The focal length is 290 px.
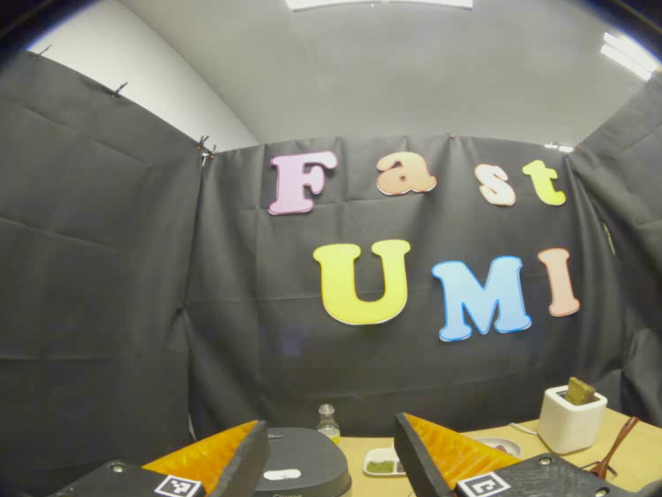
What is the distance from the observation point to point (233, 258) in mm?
1091

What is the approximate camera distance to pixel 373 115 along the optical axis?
281.4cm

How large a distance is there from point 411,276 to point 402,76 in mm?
2348

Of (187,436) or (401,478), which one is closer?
(401,478)

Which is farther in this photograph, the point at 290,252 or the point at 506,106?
the point at 506,106

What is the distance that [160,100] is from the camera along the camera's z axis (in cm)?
156.1

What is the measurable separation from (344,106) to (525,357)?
2.980m

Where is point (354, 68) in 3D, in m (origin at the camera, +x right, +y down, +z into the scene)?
(0.208, -1.939, 2.152)

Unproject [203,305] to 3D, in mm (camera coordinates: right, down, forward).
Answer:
(-505, 243, 1014)

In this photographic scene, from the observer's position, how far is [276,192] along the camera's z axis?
120.5 centimetres

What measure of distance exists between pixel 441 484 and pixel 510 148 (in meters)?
1.634

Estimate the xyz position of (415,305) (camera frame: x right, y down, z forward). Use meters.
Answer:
(0.298, 0.222, 0.945)

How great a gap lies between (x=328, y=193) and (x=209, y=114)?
6.604ft

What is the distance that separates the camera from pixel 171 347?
882 mm

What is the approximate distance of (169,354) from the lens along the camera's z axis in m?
0.861

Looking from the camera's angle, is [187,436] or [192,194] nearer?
[187,436]

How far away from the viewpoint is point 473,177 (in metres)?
1.140

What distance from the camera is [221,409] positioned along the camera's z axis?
2.831ft

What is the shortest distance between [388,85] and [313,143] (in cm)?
171.5

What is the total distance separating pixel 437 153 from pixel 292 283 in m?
0.951

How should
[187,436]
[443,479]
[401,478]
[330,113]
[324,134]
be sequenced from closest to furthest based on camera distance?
[443,479] → [401,478] → [187,436] → [330,113] → [324,134]

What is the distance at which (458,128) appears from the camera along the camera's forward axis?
2735mm

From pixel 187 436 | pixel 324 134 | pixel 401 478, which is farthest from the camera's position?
pixel 324 134
